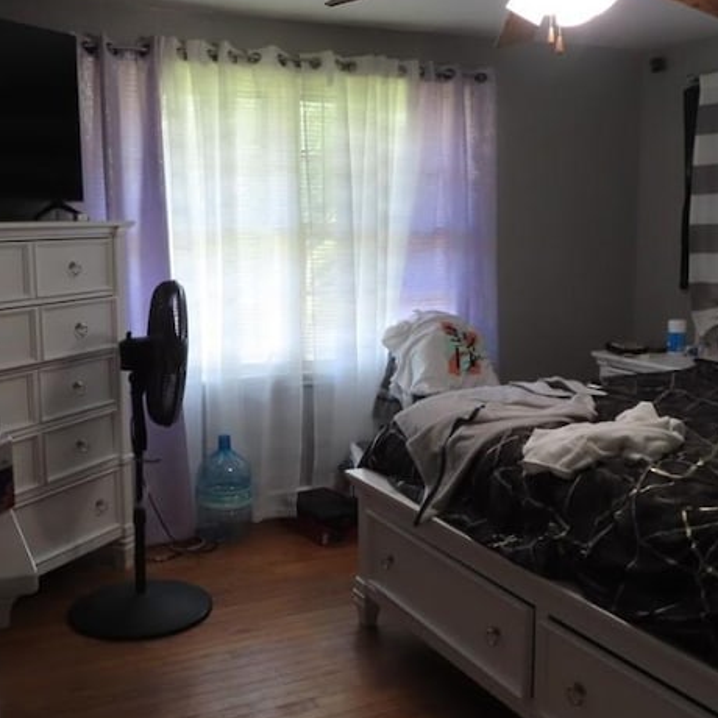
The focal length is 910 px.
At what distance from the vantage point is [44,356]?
9.76 feet

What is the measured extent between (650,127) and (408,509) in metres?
2.94

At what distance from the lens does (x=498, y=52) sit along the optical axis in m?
4.33

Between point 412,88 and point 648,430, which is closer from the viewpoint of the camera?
point 648,430

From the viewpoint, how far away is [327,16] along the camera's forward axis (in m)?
3.75

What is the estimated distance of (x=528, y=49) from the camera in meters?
4.41

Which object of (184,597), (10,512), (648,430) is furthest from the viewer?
(184,597)

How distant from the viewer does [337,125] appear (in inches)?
154

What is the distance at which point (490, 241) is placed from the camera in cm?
434

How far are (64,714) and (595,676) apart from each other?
4.75 feet

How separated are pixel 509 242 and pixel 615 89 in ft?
3.21

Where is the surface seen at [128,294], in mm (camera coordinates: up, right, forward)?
(248, -881, 3490)

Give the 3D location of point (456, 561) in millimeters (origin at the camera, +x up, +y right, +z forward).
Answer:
(-555, 268, 2510)

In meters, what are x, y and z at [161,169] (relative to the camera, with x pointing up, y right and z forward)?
(0.75, -0.78, 3.59)

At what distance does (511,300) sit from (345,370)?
101 cm

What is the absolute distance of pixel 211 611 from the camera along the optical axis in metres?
3.14

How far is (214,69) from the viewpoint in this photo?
3.67 meters

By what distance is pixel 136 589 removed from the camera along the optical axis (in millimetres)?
3141

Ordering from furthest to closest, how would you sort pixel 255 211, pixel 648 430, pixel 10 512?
1. pixel 255 211
2. pixel 648 430
3. pixel 10 512

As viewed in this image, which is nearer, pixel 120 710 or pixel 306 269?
pixel 120 710

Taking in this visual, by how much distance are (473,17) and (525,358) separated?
1.70m

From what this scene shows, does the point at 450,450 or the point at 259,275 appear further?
the point at 259,275

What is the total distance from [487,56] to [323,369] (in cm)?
167
